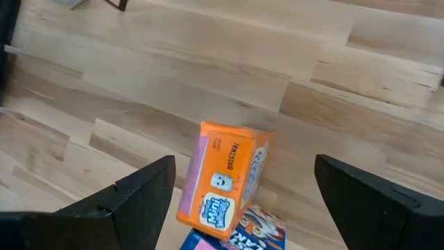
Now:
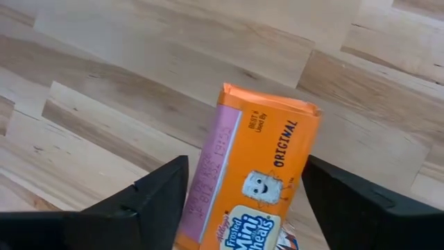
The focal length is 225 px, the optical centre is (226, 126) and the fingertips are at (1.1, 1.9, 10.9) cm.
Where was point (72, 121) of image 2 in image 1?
[111, 148]
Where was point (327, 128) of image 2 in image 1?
[305, 141]
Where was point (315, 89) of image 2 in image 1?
[293, 112]
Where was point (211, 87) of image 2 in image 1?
[214, 116]
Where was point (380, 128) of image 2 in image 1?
[347, 140]
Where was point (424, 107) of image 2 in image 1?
[379, 121]
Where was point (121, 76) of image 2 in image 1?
[148, 112]
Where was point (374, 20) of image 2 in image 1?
[334, 57]
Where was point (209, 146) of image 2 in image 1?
[193, 159]
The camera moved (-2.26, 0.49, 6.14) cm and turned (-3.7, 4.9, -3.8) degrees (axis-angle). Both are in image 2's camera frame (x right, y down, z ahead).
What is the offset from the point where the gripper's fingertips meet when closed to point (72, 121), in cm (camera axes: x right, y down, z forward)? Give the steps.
In image 1: (111, 148)
Lens distortion: small, but the shift is too small to rely on once the turn is undone
Estimated depth ≈ 24.9 cm
Right of the camera ≈ -17.2 cm
Down from the camera ≈ -0.5 cm
Offset = (right, down, depth) − fingertips = (-17.2, -0.5, 24.9) − (1.1, 1.9, 10.9) = (-18.3, -2.4, 14.0) cm
Between the fingers? no
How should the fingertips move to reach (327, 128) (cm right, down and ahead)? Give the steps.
In image 1: (305, 141)
Lens distortion: small
Without the rotation = (305, 141) rotated by (3.7, -4.9, 3.8) degrees = (283, 131)
Parallax in x = 283 − 327 = -44 px
Pixels from centre = 283 − 226 = 57 px
Depth = (focal length × move right − pixels from centre × move ahead) ÷ parallax = (225 × (-2.26) − 57 × 6.14) ÷ (-44) = (-508.5 − 349.98) ÷ (-44) = -858.48 ÷ (-44) = 19.5 cm
Right of the camera = (x − centre x) × depth ÷ focal length = (327 − 226) × 19.5 ÷ 225 = 8.8 cm
Down from the camera = (y − centre y) × depth ÷ focal length = (128 − 126) × 19.5 ÷ 225 = 0.2 cm
Offset = (right, down, depth) − fingertips = (8.8, 0.2, 19.5) − (1.1, 1.9, 10.9) = (7.7, -1.7, 8.6) cm
Between the fingers? no
